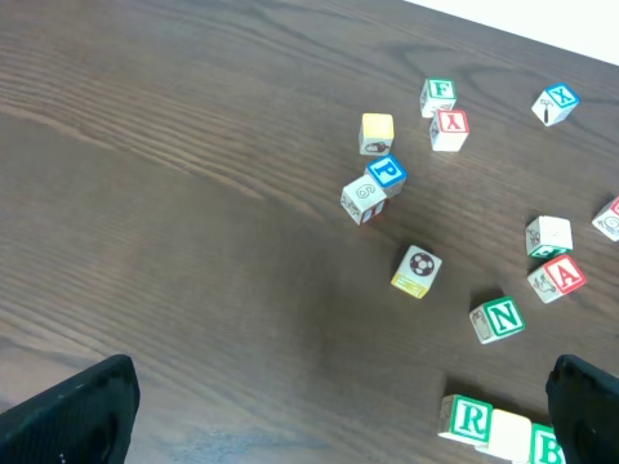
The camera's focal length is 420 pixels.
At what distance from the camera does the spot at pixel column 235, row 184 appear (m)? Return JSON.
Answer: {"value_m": 0.415}
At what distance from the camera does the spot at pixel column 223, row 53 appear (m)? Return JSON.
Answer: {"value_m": 0.493}
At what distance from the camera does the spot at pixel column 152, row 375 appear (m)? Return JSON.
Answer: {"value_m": 0.338}
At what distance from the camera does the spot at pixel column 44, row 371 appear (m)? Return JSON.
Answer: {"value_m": 0.339}
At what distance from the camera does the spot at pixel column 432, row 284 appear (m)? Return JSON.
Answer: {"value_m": 0.375}
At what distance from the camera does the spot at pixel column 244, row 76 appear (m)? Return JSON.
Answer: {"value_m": 0.478}
